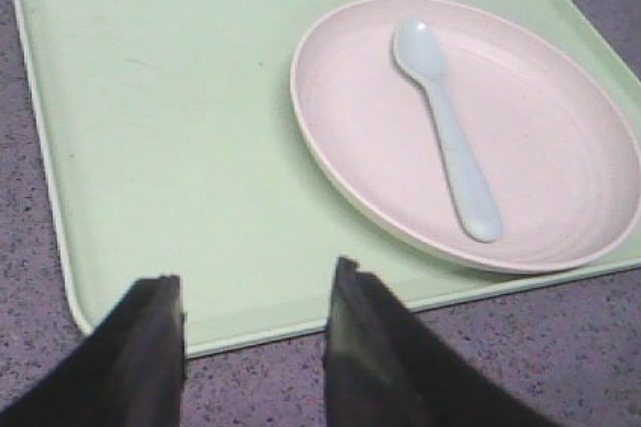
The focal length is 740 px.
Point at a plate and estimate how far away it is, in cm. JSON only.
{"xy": [554, 146], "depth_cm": 44.0}
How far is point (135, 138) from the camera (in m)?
0.387
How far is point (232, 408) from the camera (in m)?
0.306
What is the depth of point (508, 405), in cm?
7.7
